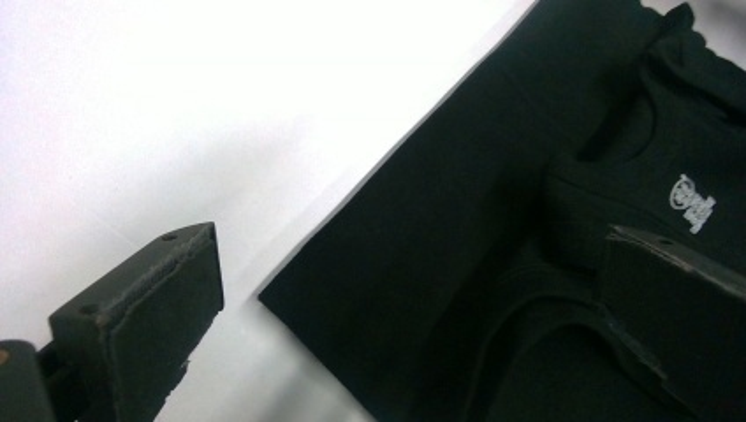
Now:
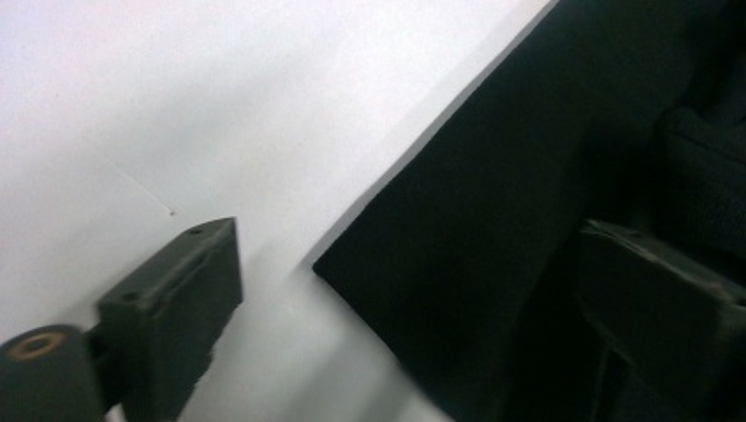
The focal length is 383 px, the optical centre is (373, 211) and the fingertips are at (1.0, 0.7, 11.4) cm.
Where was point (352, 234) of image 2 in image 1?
[291, 270]
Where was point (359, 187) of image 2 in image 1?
[301, 232]
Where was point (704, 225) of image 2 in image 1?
[572, 249]
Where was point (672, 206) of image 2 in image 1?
[549, 235]
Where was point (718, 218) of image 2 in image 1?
[582, 243]
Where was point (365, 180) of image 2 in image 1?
[305, 226]
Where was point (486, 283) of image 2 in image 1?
[403, 306]
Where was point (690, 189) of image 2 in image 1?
[561, 220]
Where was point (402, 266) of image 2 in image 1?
[331, 294]
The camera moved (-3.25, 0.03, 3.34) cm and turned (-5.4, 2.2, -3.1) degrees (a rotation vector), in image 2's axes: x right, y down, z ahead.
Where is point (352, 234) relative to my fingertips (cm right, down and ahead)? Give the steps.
Same point in image 1: (291, 270)
Lens distortion: small
Without the rotation = (291, 270) rotated by (5.4, -2.2, 3.1) degrees = (274, 229)
Shift in x = 274 − 352 = -78 px
Pixels from centre = 274 − 373 = -99 px
Depth = (focal length × move right − pixels from centre × move ahead) / shift = (383 × (-3.25) − (-99) × 3.34) / (-78) = (-1244.75 − (-330.66)) / (-78) = -914.09 / (-78) = 11.7 cm
Right of the camera = (x − centre x) × depth / focal length = (352 − 373) × 11.7 / 383 = -0.6 cm
Down from the camera = (y − centre y) × depth / focal length = (234 − 211) × 11.7 / 383 = 0.7 cm
Offset = (right, down, depth) − fingertips = (-0.6, 0.7, 11.7) − (1.0, 0.7, 11.4) = (-1.6, 0.0, 0.3) cm
Between the fingers? yes
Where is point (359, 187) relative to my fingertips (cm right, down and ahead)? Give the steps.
Same point in image 1: (301, 232)
Lens distortion: small
Without the rotation = (301, 232) rotated by (5.4, -2.2, 3.1) degrees = (286, 192)
Shift in x = 286 − 359 = -73 px
Pixels from centre = 286 − 373 = -87 px
Depth = (focal length × move right − pixels from centre × move ahead) / shift = (383 × (-3.25) − (-87) × 3.34) / (-73) = (-1244.75 − (-290.58)) / (-73) = -954.17 / (-73) = 13.1 cm
Right of the camera = (x − centre x) × depth / focal length = (359 − 373) × 13.1 / 383 = -0.5 cm
Down from the camera = (y − centre y) × depth / focal length = (187 − 211) × 13.1 / 383 = -0.8 cm
Offset = (right, down, depth) − fingertips = (-0.5, -0.8, 13.1) − (1.0, 0.7, 11.4) = (-1.5, -1.5, 1.7) cm
Between the fingers? no
